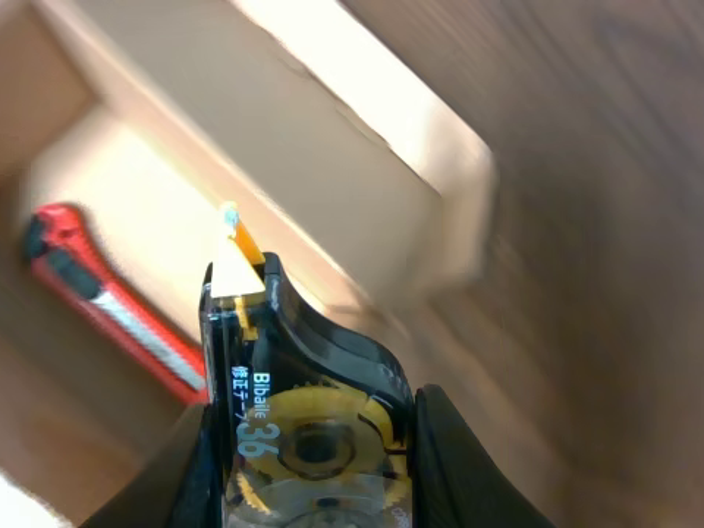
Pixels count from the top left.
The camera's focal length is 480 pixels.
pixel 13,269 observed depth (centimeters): 24.5
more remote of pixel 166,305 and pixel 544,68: pixel 544,68
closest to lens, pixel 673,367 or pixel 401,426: pixel 401,426
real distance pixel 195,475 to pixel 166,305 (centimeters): 21.9
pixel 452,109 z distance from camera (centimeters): 30.9
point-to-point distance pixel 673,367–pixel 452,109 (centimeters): 22.1
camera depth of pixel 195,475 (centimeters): 6.0
